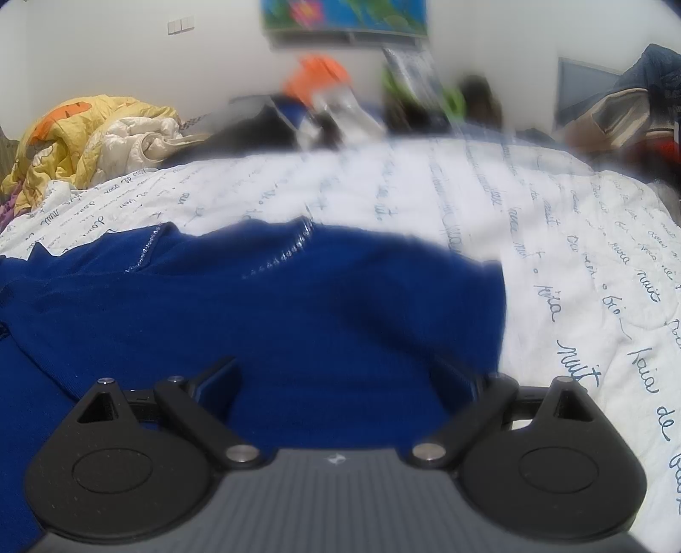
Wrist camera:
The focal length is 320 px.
Operator: Need depth of the spot at <349, 31> from the camera.
Robot: Around 167.2 centimeters.
Operator: What's the camera's distance to the spot at <461, 250>?
Robot: Around 24.0 centimeters.
Operator: From this vantage point, how far off is the spot at <486, 334>?
Robot: Around 16.0 centimeters.
Operator: How much extra distance from the camera does the spot at <490, 114> have compared with the spot at <589, 222>?
Robot: Around 172.5 centimeters.
Operator: What's the camera's distance to the spot at <501, 275>?
Robot: Around 19.5 centimeters.
